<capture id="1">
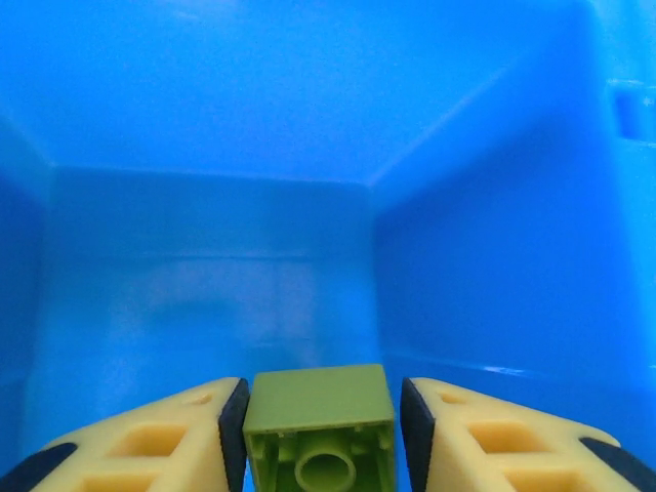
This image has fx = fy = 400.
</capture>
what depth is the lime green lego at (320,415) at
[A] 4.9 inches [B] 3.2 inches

[B] 3.2 inches

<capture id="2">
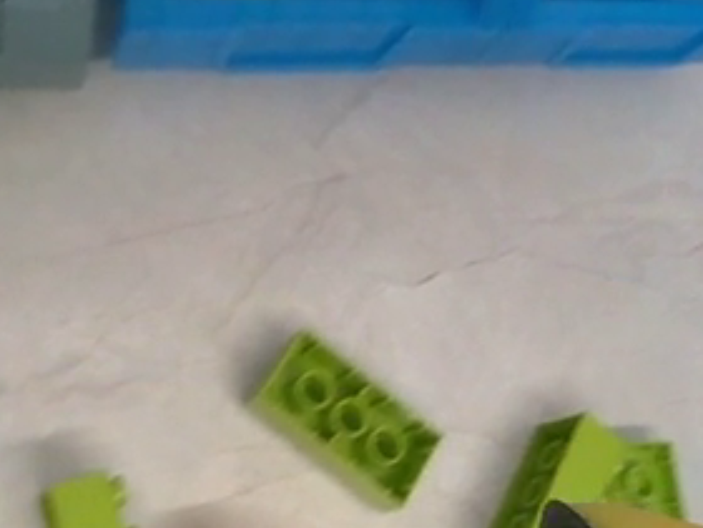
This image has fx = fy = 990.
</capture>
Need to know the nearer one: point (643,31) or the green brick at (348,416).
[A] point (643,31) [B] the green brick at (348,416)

[B] the green brick at (348,416)

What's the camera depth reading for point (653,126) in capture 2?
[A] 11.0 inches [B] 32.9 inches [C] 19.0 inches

[C] 19.0 inches

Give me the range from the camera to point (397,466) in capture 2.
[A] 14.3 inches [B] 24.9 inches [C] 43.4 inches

[A] 14.3 inches

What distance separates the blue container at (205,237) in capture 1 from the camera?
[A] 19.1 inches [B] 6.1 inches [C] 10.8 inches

[B] 6.1 inches

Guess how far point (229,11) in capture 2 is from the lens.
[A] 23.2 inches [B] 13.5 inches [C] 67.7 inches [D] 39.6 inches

[B] 13.5 inches

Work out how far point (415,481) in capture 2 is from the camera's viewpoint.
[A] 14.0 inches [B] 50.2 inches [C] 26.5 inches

[A] 14.0 inches

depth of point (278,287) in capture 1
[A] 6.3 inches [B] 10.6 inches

[A] 6.3 inches

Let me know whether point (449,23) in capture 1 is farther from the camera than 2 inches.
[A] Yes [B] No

[A] Yes

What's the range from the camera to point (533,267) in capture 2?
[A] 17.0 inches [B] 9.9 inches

[A] 17.0 inches

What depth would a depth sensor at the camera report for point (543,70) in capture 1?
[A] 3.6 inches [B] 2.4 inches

[A] 3.6 inches

